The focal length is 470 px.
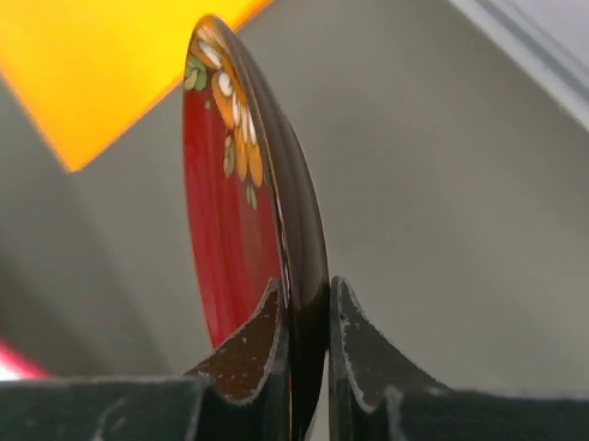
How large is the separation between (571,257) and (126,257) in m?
0.31

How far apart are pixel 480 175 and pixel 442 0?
0.14 meters

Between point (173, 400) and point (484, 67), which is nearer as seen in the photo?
point (173, 400)

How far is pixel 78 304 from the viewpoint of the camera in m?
0.36

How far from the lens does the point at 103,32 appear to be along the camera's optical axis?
0.41 metres

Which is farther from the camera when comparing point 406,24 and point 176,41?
point 176,41

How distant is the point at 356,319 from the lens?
10.5 cm

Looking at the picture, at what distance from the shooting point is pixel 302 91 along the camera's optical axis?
1.161 feet

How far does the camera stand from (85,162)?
0.39m

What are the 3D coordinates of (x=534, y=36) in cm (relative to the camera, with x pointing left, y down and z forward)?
(-17.1, -13.1, 32.2)

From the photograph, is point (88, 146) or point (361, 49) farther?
point (88, 146)

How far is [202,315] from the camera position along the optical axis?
1.111ft

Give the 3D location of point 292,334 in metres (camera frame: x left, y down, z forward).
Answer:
(0.000, 0.023, 0.096)

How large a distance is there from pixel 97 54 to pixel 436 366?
1.186 ft

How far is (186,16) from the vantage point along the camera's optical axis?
1.270 ft

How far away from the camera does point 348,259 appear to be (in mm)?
321

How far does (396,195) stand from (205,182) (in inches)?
6.26

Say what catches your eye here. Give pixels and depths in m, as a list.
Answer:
- orange sheet [85,28]: 0.411 m
- red floral plate [230,243]: 0.193 m
